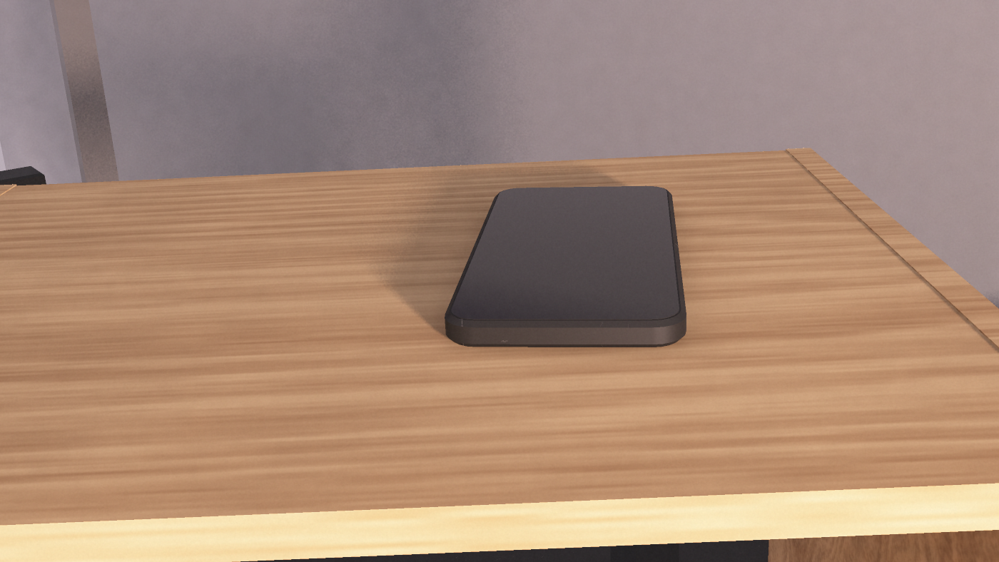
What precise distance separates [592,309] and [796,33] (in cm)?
260.3

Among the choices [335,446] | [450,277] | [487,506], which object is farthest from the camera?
[450,277]

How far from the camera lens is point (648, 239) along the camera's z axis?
1.201 ft

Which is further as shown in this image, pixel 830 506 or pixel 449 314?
pixel 449 314

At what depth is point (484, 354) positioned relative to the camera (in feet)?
0.999

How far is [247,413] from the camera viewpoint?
0.277 metres

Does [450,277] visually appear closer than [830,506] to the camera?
No

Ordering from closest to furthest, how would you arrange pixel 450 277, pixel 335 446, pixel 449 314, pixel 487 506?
pixel 487 506
pixel 335 446
pixel 449 314
pixel 450 277

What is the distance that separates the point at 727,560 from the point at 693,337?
7.481ft

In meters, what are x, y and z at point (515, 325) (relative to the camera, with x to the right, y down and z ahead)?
(0.004, 0.012, 0.305)

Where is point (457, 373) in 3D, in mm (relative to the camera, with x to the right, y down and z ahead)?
(-11, 24, 294)

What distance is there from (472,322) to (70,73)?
190.5 centimetres

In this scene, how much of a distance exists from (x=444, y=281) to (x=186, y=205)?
0.514 feet

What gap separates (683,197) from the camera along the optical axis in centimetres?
44.2

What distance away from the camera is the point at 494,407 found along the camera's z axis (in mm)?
274

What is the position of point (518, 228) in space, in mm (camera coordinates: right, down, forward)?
(7, -18, 385)

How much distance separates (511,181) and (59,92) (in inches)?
173.03

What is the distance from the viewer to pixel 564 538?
0.769 ft

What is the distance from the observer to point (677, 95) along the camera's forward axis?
2964 mm

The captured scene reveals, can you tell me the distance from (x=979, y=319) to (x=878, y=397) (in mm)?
62

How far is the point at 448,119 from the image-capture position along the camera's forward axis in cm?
341.0

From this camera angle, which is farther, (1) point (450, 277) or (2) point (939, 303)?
(1) point (450, 277)

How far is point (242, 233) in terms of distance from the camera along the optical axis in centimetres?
42.3
